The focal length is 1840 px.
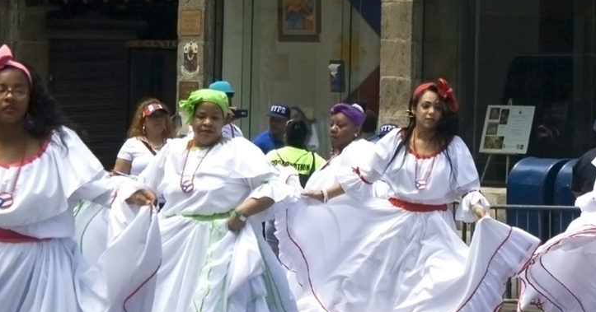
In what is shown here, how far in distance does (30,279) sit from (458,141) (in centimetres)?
410

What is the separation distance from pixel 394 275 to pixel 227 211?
5.47 ft

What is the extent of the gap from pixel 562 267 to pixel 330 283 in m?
1.62

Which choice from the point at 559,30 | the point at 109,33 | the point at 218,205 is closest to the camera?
the point at 218,205

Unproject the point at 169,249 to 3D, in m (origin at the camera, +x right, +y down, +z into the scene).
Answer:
(-0.69, 0.50, 9.81)

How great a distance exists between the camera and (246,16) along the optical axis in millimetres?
22061

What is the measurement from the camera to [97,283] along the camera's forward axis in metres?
7.80

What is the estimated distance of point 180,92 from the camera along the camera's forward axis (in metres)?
22.3

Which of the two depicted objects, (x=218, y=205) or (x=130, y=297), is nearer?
(x=130, y=297)

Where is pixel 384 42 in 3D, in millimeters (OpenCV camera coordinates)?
(951, -1250, 20219)

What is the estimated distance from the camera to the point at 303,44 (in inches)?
840

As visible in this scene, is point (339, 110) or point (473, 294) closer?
point (473, 294)

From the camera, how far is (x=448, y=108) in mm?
11100

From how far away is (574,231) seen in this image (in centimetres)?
1166

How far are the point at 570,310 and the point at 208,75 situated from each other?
10729 millimetres

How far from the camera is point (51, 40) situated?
24728 millimetres

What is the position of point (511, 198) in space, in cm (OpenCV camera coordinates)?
(205, 41, 1762)

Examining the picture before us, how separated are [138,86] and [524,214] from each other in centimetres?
887

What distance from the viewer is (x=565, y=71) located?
1895cm

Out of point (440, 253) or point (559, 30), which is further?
point (559, 30)

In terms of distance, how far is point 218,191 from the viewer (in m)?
9.77

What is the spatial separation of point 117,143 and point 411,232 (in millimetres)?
13484

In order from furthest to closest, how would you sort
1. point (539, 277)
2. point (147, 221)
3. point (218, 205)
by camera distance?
point (539, 277), point (218, 205), point (147, 221)
